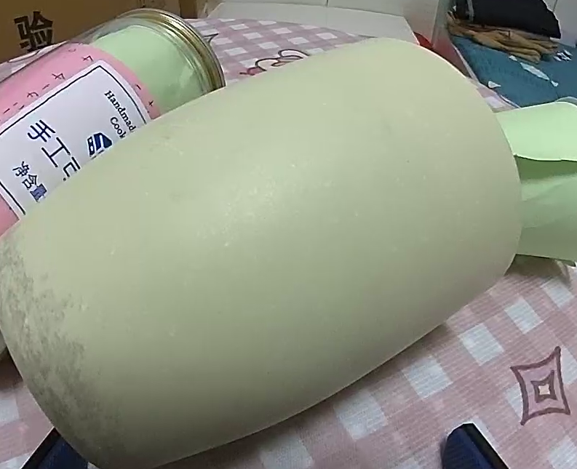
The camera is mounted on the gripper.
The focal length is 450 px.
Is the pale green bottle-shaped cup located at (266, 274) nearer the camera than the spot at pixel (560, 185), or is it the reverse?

I'd say the pale green bottle-shaped cup located at (266, 274).

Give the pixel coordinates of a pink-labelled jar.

(25, 188)

